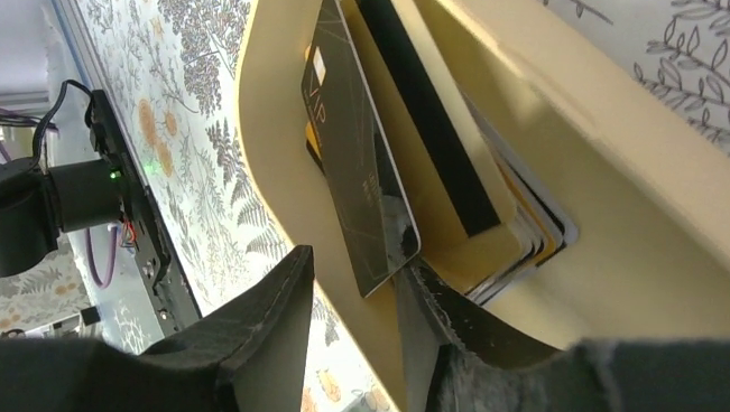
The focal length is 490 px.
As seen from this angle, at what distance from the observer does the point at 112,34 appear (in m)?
0.415

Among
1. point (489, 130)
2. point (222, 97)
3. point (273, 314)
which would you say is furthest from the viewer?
point (222, 97)

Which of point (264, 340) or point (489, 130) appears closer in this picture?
point (264, 340)

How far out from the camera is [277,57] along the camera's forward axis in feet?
0.563

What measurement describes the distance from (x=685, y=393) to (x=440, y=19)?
0.429ft

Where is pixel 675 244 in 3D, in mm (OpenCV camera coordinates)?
(72, 9, 113)

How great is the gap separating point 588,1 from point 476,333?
0.291 feet

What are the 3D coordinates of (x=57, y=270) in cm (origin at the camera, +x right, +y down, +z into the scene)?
(-126.4, 26.5, 196.4)

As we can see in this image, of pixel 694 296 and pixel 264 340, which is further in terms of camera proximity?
pixel 694 296

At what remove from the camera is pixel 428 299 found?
97mm

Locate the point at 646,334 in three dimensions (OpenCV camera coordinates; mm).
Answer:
(72, 33, 125)

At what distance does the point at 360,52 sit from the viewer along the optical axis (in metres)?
0.154

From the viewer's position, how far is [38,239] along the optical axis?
0.404 meters

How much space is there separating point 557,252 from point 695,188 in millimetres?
55

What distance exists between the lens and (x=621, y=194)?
11.9 centimetres

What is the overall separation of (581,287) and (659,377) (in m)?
0.110

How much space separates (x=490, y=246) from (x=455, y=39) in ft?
0.201

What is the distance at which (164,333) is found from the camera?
0.490m

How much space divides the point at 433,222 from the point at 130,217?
40.3cm

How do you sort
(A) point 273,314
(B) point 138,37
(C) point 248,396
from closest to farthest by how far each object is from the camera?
1. (C) point 248,396
2. (A) point 273,314
3. (B) point 138,37

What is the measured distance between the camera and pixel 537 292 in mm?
145

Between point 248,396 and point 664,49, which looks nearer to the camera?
point 248,396

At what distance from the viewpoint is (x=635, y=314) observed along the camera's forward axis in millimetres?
125
